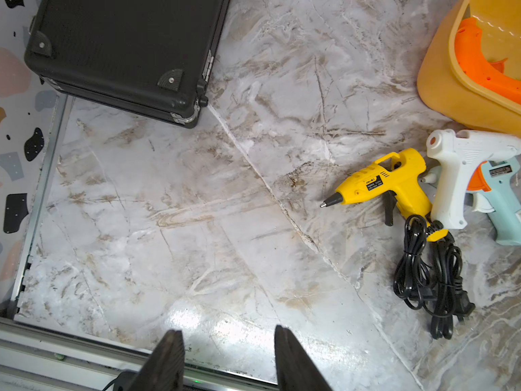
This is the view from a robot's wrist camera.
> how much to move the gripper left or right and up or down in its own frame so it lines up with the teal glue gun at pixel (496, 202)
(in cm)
32.3 cm to the right / 2.6 cm down.
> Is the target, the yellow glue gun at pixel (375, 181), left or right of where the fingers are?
Right.
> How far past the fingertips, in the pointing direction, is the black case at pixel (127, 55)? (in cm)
24.8 cm.
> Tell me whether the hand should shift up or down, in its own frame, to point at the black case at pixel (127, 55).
Up.
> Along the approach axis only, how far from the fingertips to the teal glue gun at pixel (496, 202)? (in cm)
18.8 cm.
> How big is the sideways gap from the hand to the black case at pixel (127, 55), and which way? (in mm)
119 mm to the left.
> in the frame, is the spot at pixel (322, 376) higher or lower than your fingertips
Lower.
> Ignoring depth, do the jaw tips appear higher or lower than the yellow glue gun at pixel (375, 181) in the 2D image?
Lower.
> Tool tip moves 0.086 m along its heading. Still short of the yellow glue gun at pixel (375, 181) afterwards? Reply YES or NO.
YES.
